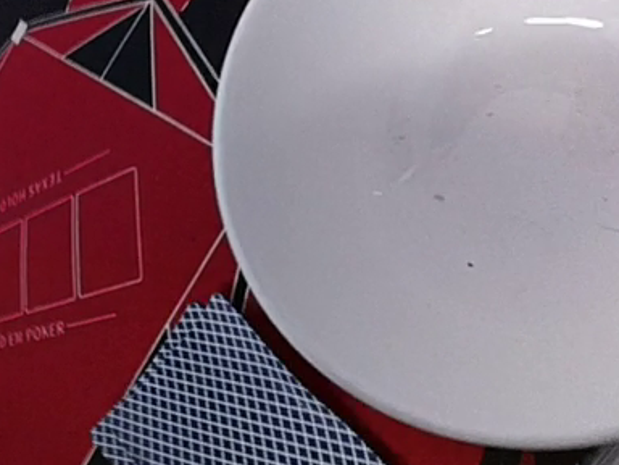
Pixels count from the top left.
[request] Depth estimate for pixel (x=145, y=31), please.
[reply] 22.1 centimeters
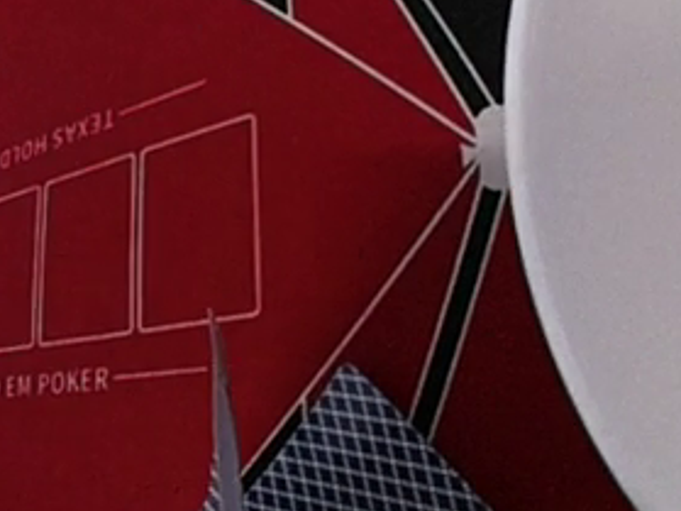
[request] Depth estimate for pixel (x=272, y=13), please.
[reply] 18.7 centimeters
